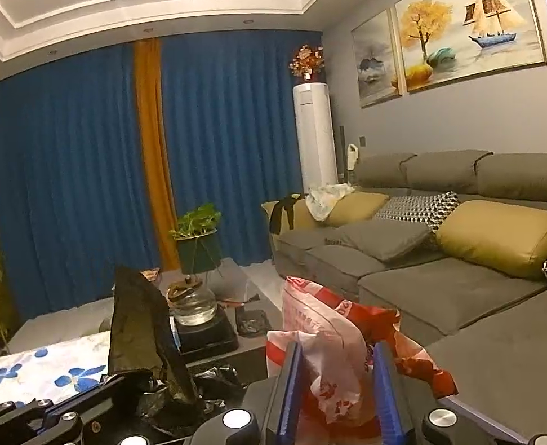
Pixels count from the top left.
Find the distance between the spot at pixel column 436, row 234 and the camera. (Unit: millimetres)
1652 millimetres
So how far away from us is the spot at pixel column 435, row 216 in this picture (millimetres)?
1718 millimetres
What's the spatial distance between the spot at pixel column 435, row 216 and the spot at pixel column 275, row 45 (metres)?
2.714 metres
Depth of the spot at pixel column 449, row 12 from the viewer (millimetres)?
1817 millimetres
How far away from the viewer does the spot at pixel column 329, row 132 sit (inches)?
131.7 inches
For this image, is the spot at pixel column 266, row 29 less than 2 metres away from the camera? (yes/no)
no
